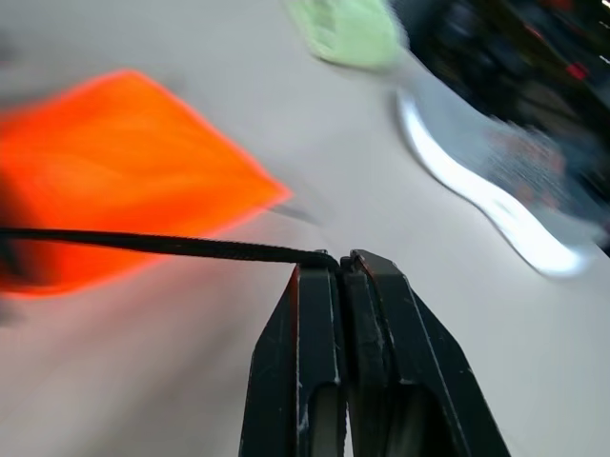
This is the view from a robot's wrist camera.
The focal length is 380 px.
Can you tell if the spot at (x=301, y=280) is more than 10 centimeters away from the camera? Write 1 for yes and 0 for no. 0
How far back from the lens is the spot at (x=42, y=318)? About 18.1 centimeters.
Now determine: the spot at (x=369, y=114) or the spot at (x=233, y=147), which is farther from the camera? The spot at (x=369, y=114).
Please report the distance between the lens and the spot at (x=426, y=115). About 39.8 centimeters.
